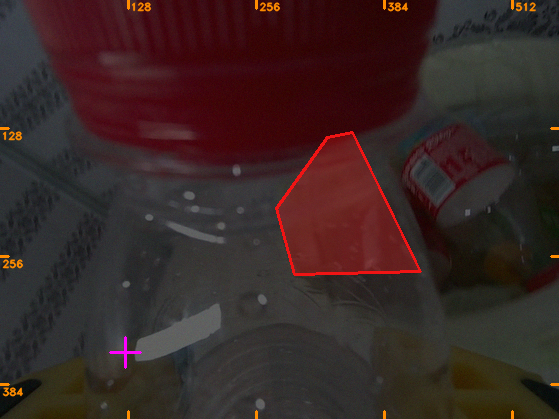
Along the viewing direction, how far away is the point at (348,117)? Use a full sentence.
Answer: The depth of the point at (348,117) is 25.9 cm.
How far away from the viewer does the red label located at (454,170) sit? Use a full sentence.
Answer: By my estimate, the red label located at (454,170) is 22.8 cm from the camera.
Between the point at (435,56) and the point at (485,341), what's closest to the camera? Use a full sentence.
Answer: Weighing the point at (435,56) against the point at (485,341) for camera distance, the nearer is the point at (485,341).
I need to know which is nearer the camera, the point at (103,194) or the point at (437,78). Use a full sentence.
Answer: Measured from the camera, the closer of the point at (103,194) and the point at (437,78) is the point at (437,78).
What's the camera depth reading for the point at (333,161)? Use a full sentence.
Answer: The distance between the camera and the point at (333,161) comes out to 26.7 cm.
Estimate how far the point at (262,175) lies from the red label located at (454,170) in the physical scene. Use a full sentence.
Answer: Going straight from the red label located at (454,170) to the point at (262,175) covers 13.5 cm.
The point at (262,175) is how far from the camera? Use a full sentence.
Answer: The point at (262,175) lies at roughly 26.4 cm from the camera.
